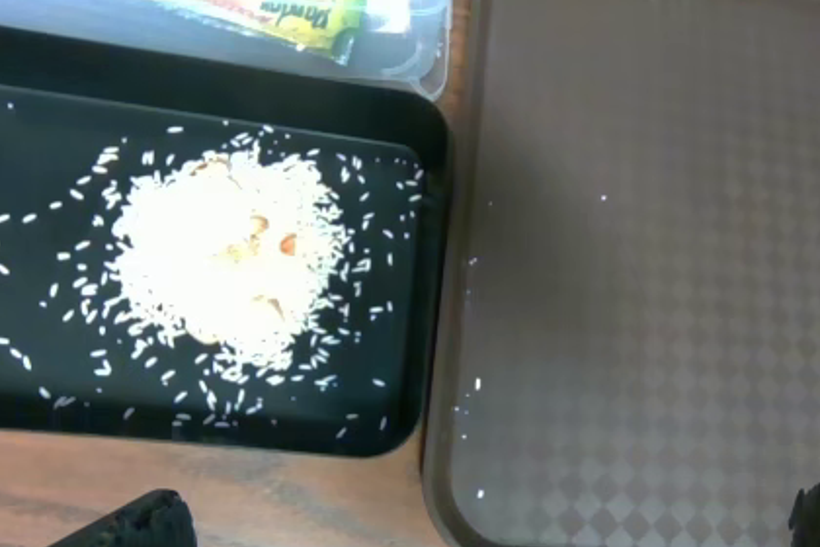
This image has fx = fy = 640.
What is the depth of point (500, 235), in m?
0.36
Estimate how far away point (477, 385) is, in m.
0.33
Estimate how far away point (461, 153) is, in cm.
36.7
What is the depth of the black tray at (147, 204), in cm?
31.8
